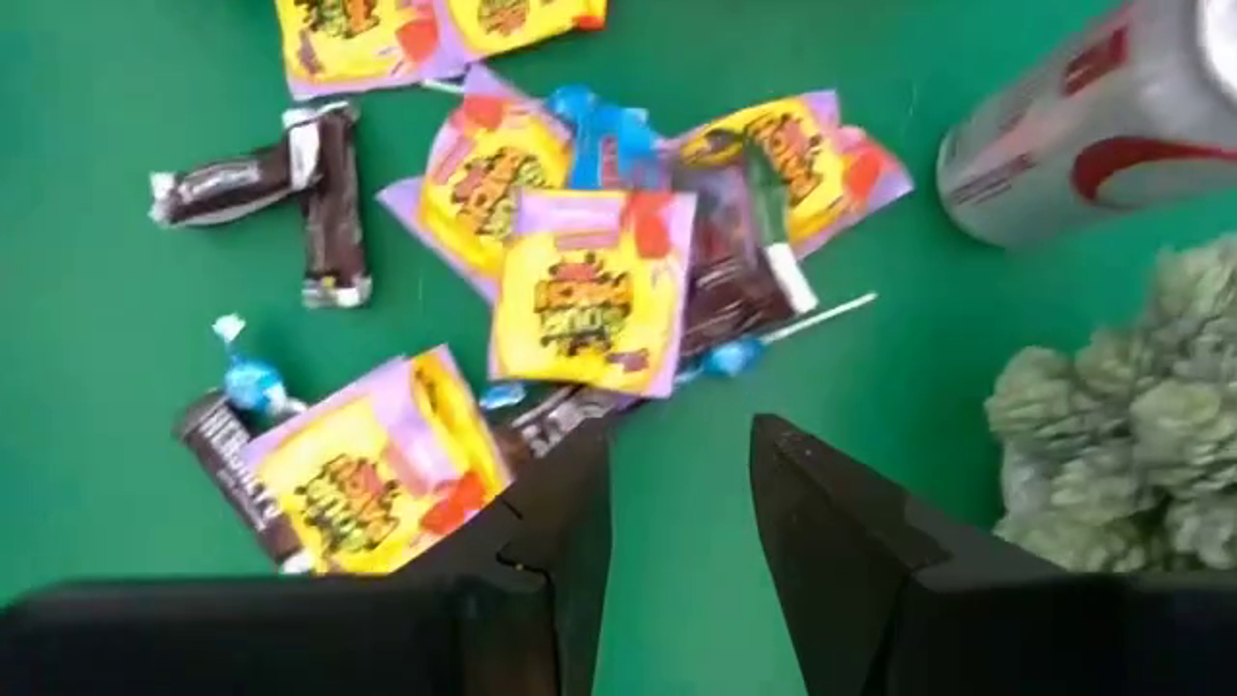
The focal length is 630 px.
What are the coordinates, in cm, of the dark brown bar wrapper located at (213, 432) in a camera-centered frame with axes x forward, y right, z down? (26.5, -16.9, 3.7)
quick one: x, y, z of the yellow Sour Patch packet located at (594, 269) from the camera in cm? axes x forward, y right, z down. (24.6, -0.8, -2.9)
